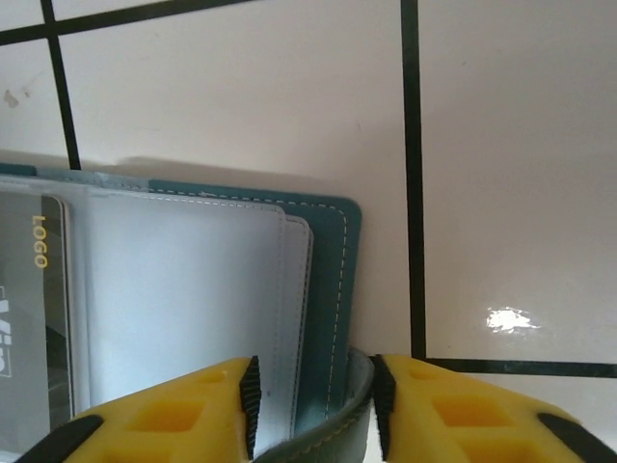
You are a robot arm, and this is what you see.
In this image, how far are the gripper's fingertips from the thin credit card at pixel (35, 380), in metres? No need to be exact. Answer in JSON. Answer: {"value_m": 0.09}
